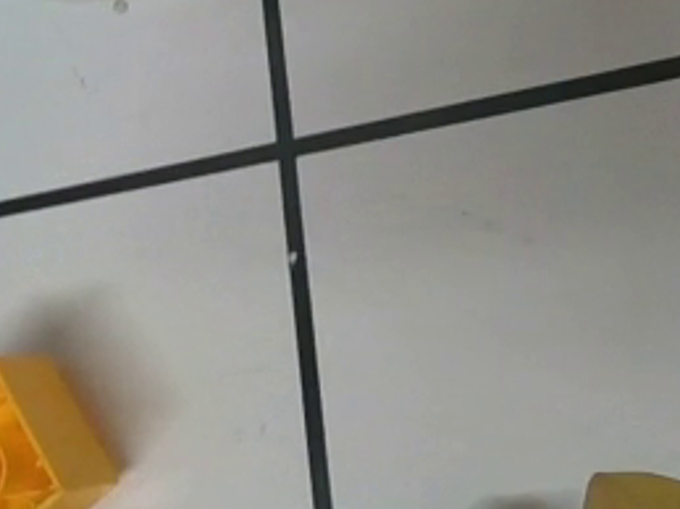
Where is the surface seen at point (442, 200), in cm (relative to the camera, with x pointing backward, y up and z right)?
(-19.7, 1.0, 1.9)

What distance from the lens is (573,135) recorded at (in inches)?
7.44

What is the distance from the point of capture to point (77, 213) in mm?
228

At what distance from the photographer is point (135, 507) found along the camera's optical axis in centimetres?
21.5

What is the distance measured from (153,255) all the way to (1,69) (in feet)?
0.210

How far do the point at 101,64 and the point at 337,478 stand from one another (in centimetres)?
10.4

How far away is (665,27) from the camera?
185mm

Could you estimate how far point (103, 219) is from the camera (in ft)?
0.738

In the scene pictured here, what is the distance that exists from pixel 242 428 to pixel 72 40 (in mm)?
97

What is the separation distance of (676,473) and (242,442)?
7.9 centimetres

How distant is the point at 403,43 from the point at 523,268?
0.050m

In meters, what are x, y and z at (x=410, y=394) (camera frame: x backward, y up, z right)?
(-0.196, -0.025, 0.013)

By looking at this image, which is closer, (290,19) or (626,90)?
(626,90)

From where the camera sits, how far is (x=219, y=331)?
212 mm

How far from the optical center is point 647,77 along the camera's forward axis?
18.5 cm

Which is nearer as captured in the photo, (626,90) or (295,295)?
(626,90)

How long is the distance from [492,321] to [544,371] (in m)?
0.013

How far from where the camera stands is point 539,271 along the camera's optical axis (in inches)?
7.45

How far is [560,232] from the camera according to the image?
188 mm

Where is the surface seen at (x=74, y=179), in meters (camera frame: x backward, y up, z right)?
(-0.229, 0.017, -0.060)
